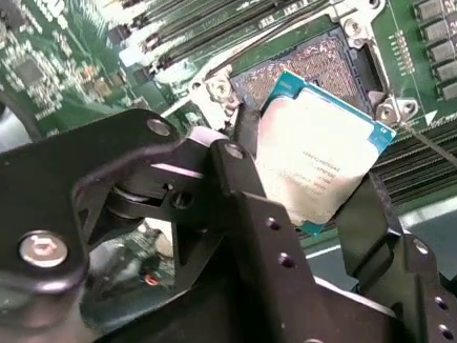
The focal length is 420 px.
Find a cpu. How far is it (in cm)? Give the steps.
Position in the image: (318, 157)
Endpoints: (258, 123), (356, 185)
Apparent span = √((356 - 258)² + (185 - 123)²) = 116 px
True span ≈ 4.4 cm
Depth = focal length × true span / apparent span = 420 × 4.4 / 116 = 15.9 cm
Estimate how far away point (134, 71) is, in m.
0.21
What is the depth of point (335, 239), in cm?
25.8
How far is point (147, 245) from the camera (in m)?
0.27
